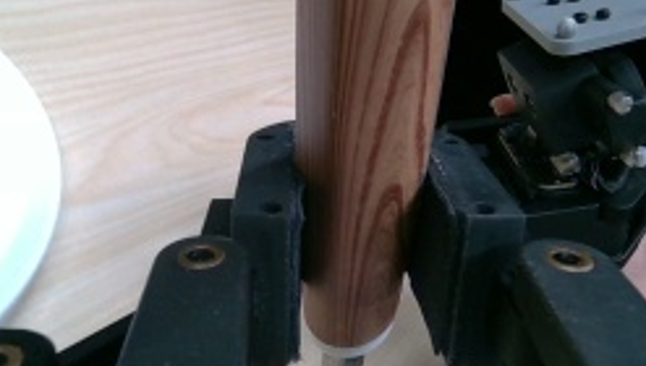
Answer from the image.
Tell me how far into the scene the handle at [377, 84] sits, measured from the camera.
I'd say 3 inches.

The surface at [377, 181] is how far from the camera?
Approximately 3 inches.

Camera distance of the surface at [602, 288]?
It's roughly 3 inches from the lens.

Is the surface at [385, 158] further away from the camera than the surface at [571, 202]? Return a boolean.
false

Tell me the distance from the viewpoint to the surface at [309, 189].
Close to 4 inches.

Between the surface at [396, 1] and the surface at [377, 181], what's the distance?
1 inch

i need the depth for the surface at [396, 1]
Its depth is about 3 inches.

